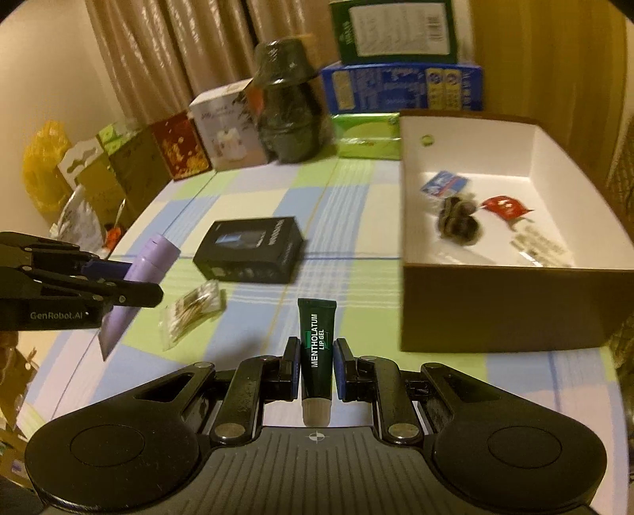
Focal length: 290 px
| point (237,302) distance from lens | 36 cm |
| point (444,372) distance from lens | 8 cm |
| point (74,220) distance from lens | 93 cm |
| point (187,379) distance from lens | 8 cm |
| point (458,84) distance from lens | 37 cm |
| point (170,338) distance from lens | 33 cm |
